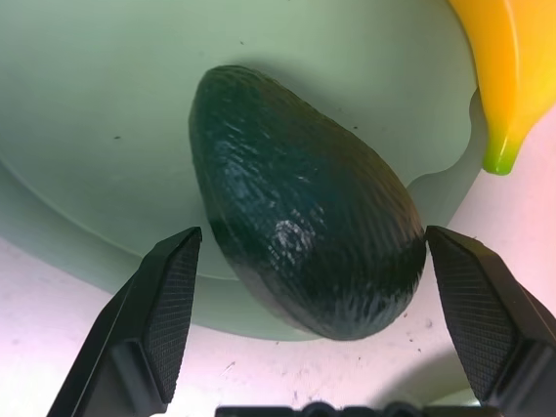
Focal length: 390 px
[INFO] the surface at (230, 375) vs the avocado at (303, 241) nearer: avocado at (303, 241)
[INFO] the surface at (421, 4) vs the surface at (284, 285) nearer: surface at (284, 285)
[INFO] the surface at (243, 119) vs the surface at (195, 219) nearer: surface at (243, 119)
[INFO] the surface at (459, 313) observed depth (millimeters): 102
[INFO] the surface at (328, 280) range from camera (millimeters): 99
[INFO] true distance the avocado at (303, 241) to the surface at (284, 285) (millimeters): 14
[INFO] d(the surface at (243, 119), the surface at (421, 4)) (millimeters): 92
[INFO] point-to-point distance the surface at (459, 313)–the surface at (195, 219) (millimeters): 98
